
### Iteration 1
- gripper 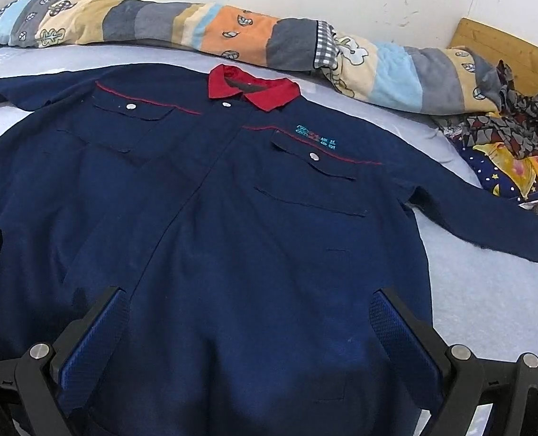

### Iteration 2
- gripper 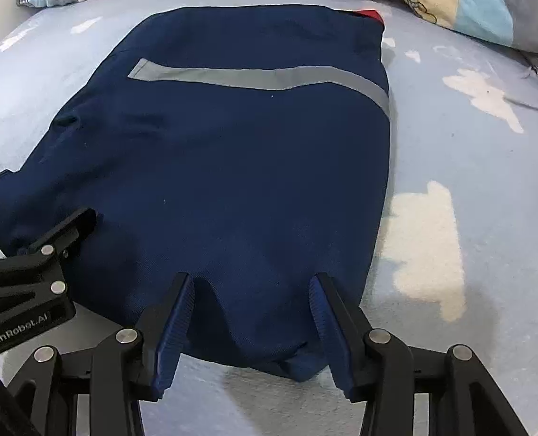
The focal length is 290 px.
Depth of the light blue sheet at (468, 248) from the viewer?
17.7 cm.
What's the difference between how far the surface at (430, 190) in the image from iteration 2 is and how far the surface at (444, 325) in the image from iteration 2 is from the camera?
5.2 cm.
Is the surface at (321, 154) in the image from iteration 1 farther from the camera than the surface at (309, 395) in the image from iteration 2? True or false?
True.
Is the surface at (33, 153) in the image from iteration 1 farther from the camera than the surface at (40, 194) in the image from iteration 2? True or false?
True.
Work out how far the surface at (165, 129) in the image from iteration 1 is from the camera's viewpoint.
33.5 cm.
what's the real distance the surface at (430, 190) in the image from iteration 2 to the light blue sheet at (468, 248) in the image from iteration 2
5.4 cm.
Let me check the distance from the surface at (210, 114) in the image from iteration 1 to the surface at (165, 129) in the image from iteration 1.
7.9 cm.
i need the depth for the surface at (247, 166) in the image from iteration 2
15.8 cm.
